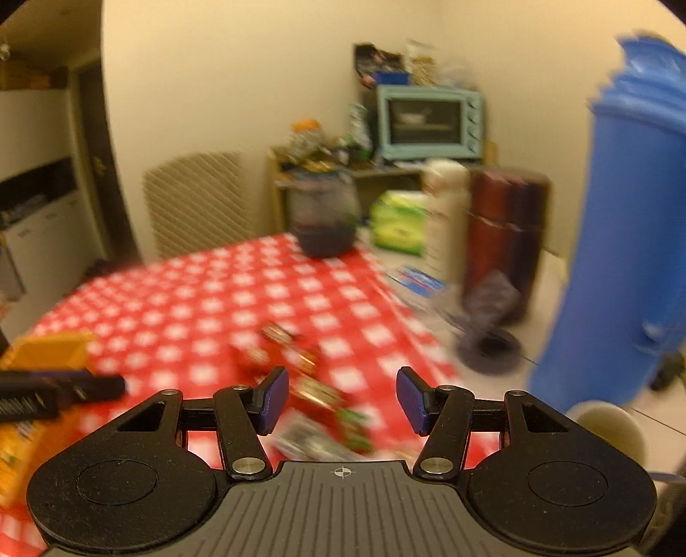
With the spot at (520, 325) as zero, what's the depth of the spot at (104, 224)? Use a full sentence.

How much farther the spot at (104, 224) is than the spot at (520, 325) from the camera: 221.3 cm.

Give me the depth of the spot at (193, 208). Use a full sentence.

In camera coordinates, the spot at (193, 208) has a depth of 114.2 cm.

Please tell me the depth of the spot at (544, 458) as seen from the camera. Use a full sentence.

Along the camera's viewing axis, the spot at (544, 458) is 5.2 cm out.

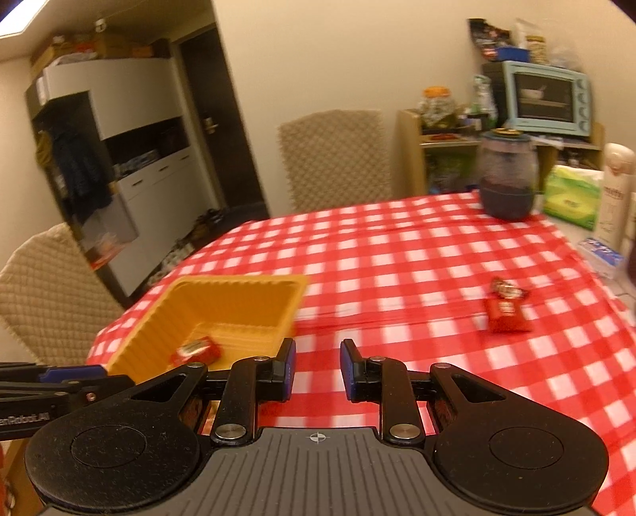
With the spot at (353, 110) as zero, what's the depth of the spot at (252, 128)? Use a full sentence.

How much farther the spot at (252, 128) is than the spot at (353, 110) from the camera: 27.7 cm.

Give me the depth of the spot at (502, 288). Use a full sentence.

In camera coordinates, the spot at (502, 288) has a depth of 32.5 cm.

Please tell me the depth of the spot at (211, 273) as seen from the camera. Use a full sentence.

Along the camera's viewing axis, the spot at (211, 273) is 54.5 cm out.

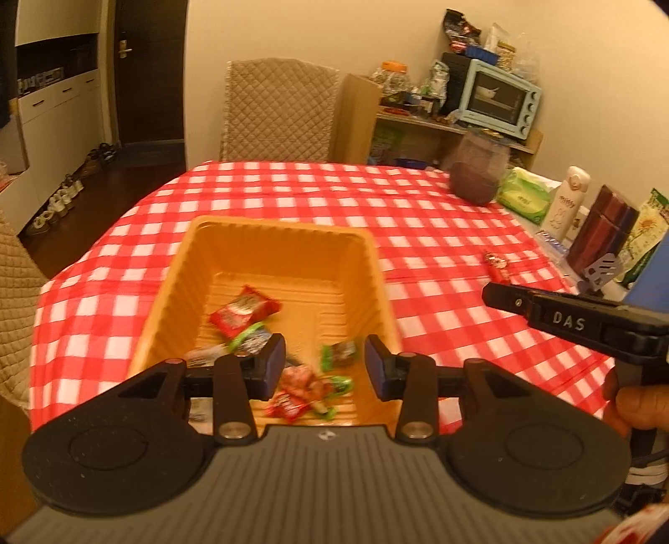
With the spot at (293, 325) as zero, what's the depth of the spot at (288, 78)? Use a full sentence.

How much farther the spot at (288, 78) is than the spot at (293, 325) from the camera: 69.8 cm.

Give me the depth of the spot at (130, 144). Use a full sentence.

In camera coordinates, the spot at (130, 144) has a depth of 258.0 cm.

Please tell me the depth of the spot at (294, 301) as seen from the camera. Use a full sentence.

Along the camera's viewing axis, the spot at (294, 301) is 36.0 cm out.

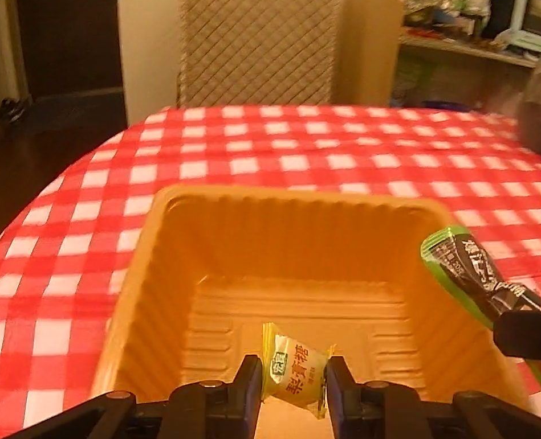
With the spot at (429, 181) as zero, what's the depth of the spot at (243, 78)? Use a full sentence.

How much farther the spot at (243, 78) is than the spot at (429, 181) from the camera: 67.7 cm.

Give me the depth of the spot at (320, 48). Use a full sentence.

In camera coordinates, the spot at (320, 48) has a depth of 113.2 cm.

Please tell me the depth of the spot at (501, 17) as seen from the camera. Use a full sentence.

Along the camera's viewing axis, the spot at (501, 17) is 108.6 cm out.

